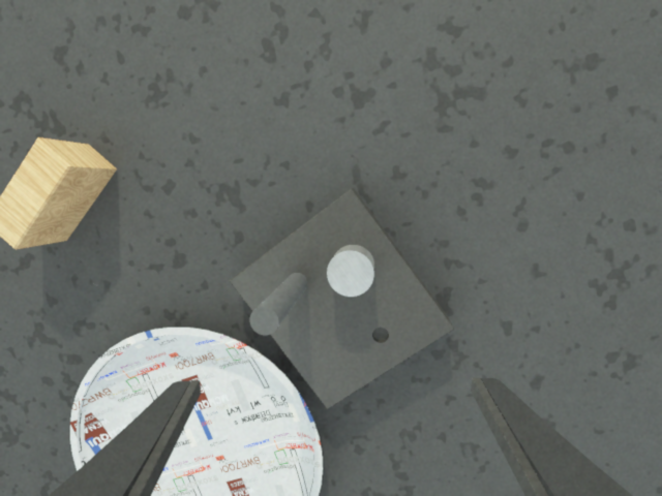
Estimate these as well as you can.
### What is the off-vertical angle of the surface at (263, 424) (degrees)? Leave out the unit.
90

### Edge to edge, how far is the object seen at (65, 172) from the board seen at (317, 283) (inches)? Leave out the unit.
3.4

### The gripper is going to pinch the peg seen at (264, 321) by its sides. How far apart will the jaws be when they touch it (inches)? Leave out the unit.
0.4

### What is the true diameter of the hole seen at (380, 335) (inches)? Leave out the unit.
0.3

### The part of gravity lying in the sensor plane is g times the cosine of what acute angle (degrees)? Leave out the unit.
79

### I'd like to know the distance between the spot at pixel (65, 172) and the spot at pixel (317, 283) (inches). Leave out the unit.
4.9

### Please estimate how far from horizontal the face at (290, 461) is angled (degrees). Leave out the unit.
20

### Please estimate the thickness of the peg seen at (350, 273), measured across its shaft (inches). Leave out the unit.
0.8

